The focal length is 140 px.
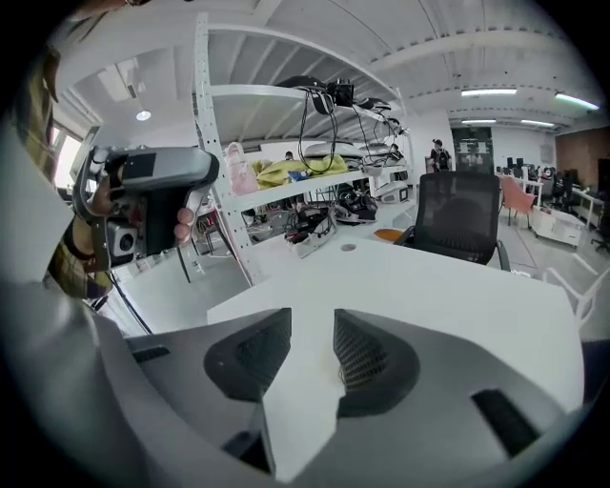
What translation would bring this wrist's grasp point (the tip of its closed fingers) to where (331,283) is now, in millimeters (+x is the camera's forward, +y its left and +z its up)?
(270, -64, -67)

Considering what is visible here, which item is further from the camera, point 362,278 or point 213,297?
point 213,297

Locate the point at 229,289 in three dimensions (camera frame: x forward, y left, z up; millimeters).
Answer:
(1284, 806, -500)

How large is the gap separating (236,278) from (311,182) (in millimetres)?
1351

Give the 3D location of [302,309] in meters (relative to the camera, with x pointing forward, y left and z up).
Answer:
(0.315, 0.017, -0.163)

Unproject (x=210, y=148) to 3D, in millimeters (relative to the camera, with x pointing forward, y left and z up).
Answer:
(349, 310, 283)

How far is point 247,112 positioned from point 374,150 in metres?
1.203

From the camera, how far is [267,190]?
0.490 metres

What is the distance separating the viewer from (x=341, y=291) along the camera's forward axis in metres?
0.342

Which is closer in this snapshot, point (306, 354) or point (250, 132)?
point (306, 354)

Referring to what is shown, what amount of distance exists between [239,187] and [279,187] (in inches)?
5.74

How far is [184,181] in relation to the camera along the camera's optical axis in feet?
0.285

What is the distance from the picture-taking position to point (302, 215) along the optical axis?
1.108m

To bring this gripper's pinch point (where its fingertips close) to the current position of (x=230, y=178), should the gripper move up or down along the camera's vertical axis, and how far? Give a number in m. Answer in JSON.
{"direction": "up", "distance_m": 0.259}

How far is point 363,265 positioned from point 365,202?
1027 mm

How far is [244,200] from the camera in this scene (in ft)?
1.470

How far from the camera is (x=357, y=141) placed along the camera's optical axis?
1.553 meters

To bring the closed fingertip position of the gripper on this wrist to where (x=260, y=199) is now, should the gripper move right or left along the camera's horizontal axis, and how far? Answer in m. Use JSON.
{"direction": "left", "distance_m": 0.166}

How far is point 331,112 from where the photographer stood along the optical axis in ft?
1.809

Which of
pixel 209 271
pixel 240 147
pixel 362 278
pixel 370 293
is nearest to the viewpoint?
pixel 370 293

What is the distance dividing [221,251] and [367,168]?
8.430ft

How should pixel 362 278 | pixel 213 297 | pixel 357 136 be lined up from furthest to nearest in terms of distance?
pixel 357 136 → pixel 213 297 → pixel 362 278

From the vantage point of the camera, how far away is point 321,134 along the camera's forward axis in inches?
45.93

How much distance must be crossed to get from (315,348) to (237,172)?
0.539 meters

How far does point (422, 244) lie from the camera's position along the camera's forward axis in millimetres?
772

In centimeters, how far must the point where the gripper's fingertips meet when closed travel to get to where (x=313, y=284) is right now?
29.1
